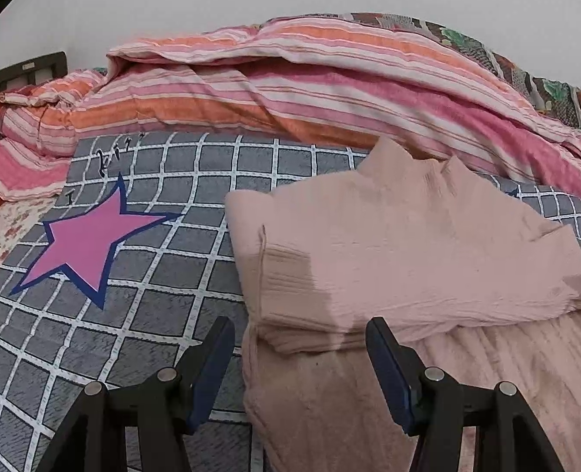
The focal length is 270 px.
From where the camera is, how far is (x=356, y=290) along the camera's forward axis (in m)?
0.143

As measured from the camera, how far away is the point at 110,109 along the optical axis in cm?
30.8

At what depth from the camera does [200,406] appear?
6.6 centimetres

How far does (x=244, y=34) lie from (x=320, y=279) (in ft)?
1.283

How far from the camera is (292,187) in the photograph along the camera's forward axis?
25.1 cm

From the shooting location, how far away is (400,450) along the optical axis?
78mm

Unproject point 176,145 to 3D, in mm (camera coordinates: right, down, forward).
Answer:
(-130, -104, 274)

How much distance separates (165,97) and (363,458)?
0.410 meters

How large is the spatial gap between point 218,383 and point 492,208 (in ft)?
1.050

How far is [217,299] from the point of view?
0.159 meters

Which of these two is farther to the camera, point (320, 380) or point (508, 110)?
point (508, 110)

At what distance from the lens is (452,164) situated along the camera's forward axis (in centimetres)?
27.5

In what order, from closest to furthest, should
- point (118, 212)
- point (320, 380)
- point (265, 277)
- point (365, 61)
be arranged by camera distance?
1. point (320, 380)
2. point (265, 277)
3. point (118, 212)
4. point (365, 61)

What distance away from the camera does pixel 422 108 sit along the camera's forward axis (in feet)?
0.897

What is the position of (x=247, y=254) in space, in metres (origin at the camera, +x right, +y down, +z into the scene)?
(-0.026, 0.011, 0.161)

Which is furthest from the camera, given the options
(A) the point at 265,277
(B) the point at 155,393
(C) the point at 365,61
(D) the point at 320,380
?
(C) the point at 365,61

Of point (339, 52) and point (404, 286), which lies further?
point (339, 52)

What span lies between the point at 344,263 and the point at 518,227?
0.811 feet

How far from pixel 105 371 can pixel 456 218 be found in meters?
0.317

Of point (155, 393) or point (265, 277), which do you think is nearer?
point (155, 393)

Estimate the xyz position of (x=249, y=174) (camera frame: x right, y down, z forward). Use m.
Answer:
(-0.042, -0.063, 0.268)

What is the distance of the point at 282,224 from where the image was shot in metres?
0.179

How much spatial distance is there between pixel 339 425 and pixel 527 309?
0.518 ft
